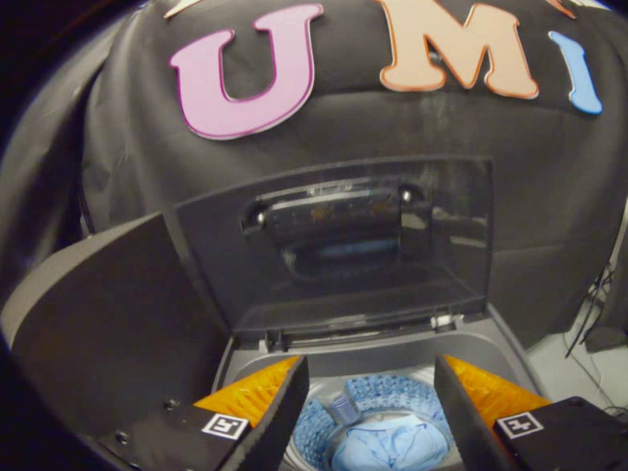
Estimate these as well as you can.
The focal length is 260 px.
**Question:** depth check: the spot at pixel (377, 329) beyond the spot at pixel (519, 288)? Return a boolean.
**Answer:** False

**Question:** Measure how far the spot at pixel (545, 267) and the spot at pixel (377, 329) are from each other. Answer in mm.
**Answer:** Approx. 531 mm.

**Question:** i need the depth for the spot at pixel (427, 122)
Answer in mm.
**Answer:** Approx. 388 mm.

